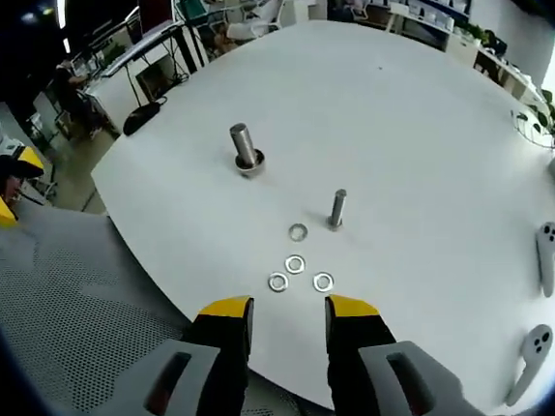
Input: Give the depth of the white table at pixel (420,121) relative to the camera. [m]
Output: about 0.263 m
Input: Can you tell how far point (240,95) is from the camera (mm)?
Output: about 353 mm
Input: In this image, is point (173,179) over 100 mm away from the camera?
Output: yes
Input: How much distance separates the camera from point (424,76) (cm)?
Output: about 34.6 cm
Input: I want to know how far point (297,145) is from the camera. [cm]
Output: about 26.3 cm
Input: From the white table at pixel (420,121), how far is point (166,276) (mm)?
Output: about 438 mm
